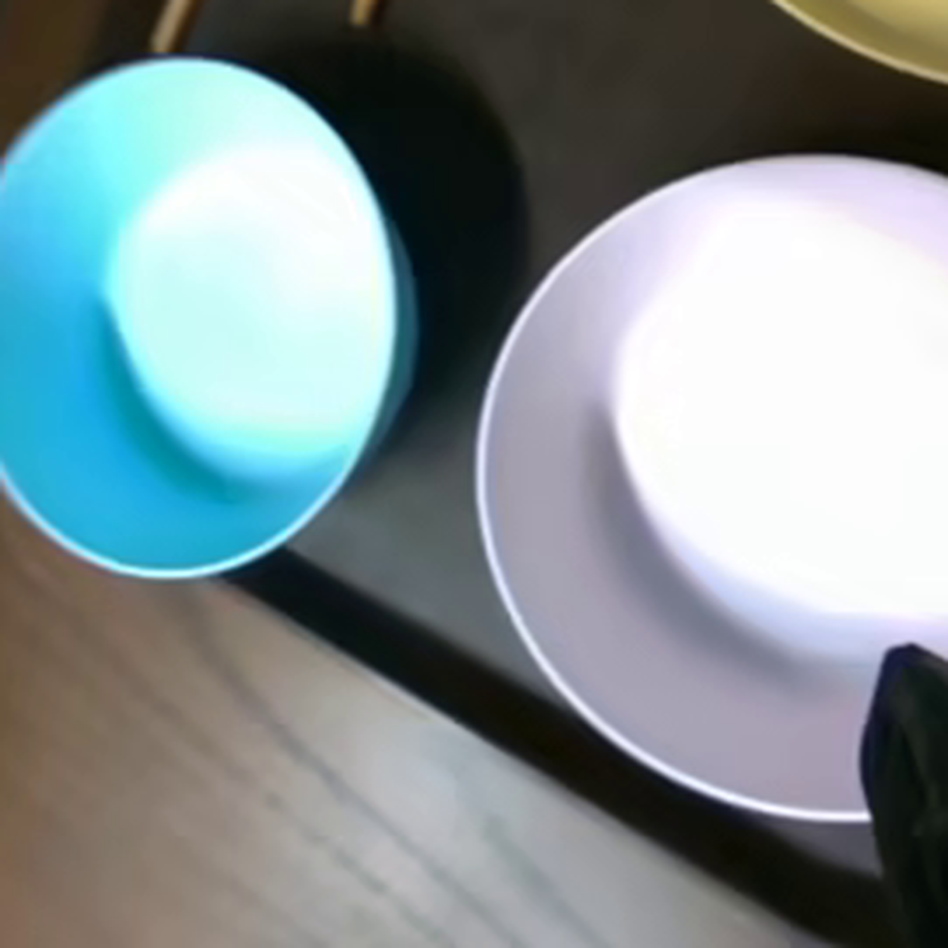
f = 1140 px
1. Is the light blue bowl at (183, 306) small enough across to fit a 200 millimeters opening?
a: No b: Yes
b: Yes
